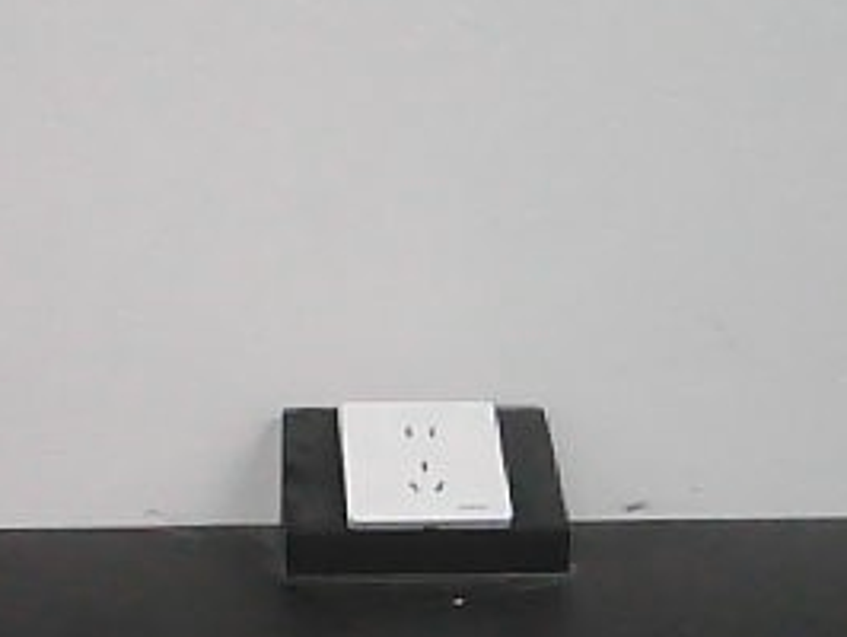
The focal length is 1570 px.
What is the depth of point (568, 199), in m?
0.846
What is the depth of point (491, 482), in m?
0.815
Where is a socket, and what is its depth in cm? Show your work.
Position in the image: (421, 463)
Edge pixels: (345, 465), (504, 465)
Size in pixels = 504 - 345 = 159 px
Real size ≈ 8.4 cm
Depth = focal length · real size / size in pixels = 1570 · 8.4 / 159 = 82.9 cm
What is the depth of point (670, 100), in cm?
83.0
